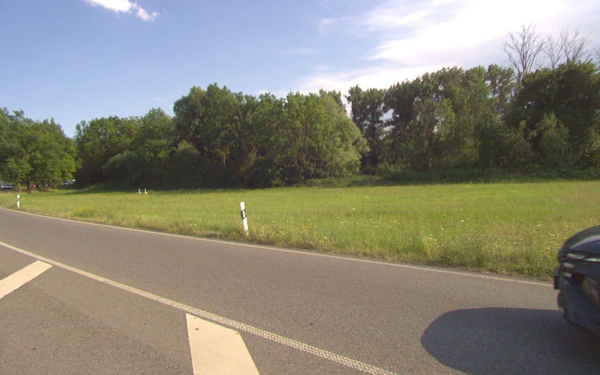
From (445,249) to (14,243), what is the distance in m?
10.9

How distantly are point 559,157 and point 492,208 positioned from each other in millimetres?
28749

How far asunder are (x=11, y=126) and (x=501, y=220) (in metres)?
83.1

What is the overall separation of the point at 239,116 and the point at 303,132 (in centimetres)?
1077

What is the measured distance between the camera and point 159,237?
35.8ft

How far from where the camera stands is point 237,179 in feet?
196

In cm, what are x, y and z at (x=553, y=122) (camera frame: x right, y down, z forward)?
(2499, -627, 3879)

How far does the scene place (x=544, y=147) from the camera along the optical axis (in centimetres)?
3817

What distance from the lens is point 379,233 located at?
9.67 meters

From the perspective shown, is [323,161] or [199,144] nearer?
[323,161]

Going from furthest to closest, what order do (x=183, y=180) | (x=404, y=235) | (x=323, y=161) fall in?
(x=183, y=180) > (x=323, y=161) > (x=404, y=235)

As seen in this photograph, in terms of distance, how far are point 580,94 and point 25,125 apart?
86.0m

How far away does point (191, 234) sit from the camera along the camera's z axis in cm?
1127

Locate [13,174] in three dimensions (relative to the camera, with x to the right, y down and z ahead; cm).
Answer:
(-5435, -231, 6825)

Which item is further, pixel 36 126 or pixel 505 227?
pixel 36 126

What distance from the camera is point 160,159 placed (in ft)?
223

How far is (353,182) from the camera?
161 feet

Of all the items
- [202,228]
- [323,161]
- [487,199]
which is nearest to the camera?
[202,228]

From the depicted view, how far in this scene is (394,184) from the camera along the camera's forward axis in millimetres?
44337

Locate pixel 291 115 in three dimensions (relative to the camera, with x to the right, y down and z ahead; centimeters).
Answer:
(-130, -1020, 5461)

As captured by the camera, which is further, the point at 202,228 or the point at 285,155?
the point at 285,155

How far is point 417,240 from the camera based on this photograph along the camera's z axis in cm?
867

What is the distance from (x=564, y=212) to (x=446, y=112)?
1380 inches
